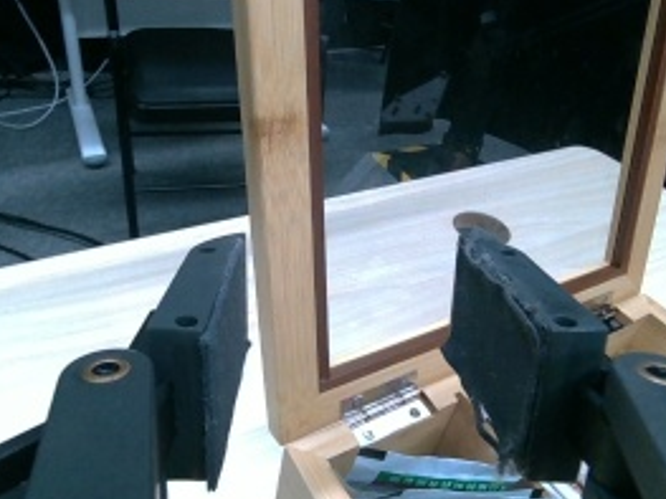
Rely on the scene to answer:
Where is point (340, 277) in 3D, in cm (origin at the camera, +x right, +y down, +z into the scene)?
(0.3, 1.1, 20.7)

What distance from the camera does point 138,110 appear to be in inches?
42.52

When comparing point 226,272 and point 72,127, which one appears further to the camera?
point 72,127

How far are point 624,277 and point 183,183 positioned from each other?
1.42 metres

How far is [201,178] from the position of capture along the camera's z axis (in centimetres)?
160.9

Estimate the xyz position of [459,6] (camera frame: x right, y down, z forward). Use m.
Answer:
(0.045, -0.088, 0.200)

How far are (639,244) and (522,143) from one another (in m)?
0.11

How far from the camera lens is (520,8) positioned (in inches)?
8.57

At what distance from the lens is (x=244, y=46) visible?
0.523 feet

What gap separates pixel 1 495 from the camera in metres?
0.06

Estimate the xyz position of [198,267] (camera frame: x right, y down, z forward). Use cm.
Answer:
(-2.3, 0.3, 9.2)

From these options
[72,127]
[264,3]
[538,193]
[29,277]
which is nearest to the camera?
[264,3]

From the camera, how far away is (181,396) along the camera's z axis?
0.08 meters

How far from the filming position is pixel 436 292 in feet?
0.79

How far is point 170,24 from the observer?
1.38m

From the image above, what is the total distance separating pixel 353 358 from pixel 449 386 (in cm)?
4.9

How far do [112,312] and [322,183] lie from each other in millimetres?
219

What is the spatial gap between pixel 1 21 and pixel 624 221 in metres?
2.01

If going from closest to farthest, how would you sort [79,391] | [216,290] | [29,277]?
[79,391] → [216,290] → [29,277]

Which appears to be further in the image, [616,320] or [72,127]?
[72,127]

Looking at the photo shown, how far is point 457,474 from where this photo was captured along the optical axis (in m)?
0.20

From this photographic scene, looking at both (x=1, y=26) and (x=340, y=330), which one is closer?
(x=340, y=330)

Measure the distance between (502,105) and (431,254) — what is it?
68 mm
